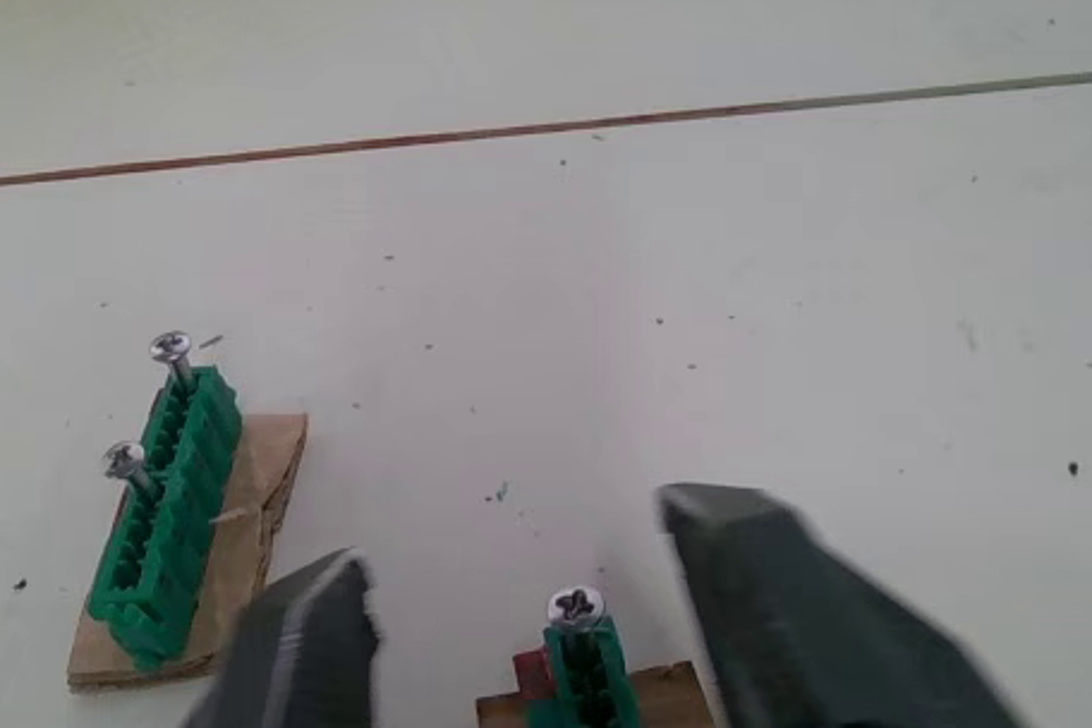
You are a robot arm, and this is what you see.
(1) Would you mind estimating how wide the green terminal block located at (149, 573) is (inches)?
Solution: approximately 0.5in
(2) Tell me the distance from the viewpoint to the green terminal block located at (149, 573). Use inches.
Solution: approximately 4.9in
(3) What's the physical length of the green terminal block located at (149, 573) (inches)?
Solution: approximately 1.8in
